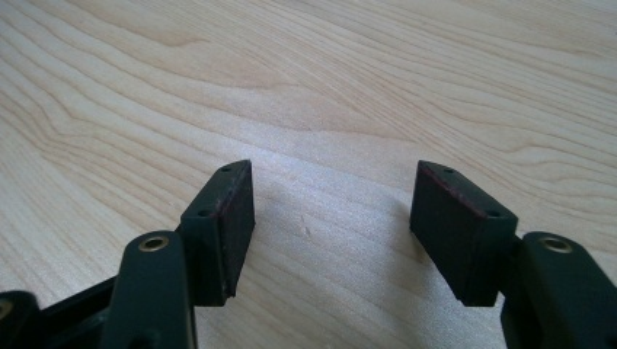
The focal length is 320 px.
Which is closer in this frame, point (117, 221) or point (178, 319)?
point (178, 319)

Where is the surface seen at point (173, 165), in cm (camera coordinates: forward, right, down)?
(12.2, -5.2, -0.4)

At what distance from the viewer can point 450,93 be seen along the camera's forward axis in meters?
0.141

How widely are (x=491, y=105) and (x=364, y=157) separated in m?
0.064

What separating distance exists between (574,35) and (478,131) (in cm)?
8.9

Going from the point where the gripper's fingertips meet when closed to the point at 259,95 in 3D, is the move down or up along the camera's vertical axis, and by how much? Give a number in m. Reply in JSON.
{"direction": "up", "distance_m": 0.041}

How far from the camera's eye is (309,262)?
105 millimetres

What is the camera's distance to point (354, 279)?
10.2cm

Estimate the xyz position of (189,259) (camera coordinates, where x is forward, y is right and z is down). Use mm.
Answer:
(67, -25, 18)

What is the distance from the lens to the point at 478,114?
0.136 metres

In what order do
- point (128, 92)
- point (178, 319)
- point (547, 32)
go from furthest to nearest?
point (547, 32) → point (128, 92) → point (178, 319)

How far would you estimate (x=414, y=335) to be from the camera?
94mm

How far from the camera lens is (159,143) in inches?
4.98

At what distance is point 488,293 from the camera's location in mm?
72

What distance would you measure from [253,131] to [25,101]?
0.101m

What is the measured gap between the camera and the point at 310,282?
10.1 cm

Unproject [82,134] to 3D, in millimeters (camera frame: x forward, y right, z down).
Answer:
(128, -92, -16)

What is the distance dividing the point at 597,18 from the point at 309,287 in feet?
0.670

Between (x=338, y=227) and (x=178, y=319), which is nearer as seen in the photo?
(x=178, y=319)

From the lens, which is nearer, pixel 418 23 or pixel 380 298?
pixel 380 298

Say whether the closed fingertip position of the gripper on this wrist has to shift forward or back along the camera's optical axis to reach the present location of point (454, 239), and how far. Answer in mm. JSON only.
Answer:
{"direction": "back", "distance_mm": 37}

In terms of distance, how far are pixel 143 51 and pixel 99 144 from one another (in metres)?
0.054

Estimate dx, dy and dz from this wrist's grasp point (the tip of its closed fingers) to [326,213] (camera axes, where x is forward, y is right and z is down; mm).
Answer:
(1, -2, 7)

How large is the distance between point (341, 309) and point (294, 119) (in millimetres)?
75

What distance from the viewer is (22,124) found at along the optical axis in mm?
130

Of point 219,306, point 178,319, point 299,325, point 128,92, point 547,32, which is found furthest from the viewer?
point 547,32

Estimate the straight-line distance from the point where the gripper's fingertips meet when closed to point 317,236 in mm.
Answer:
16
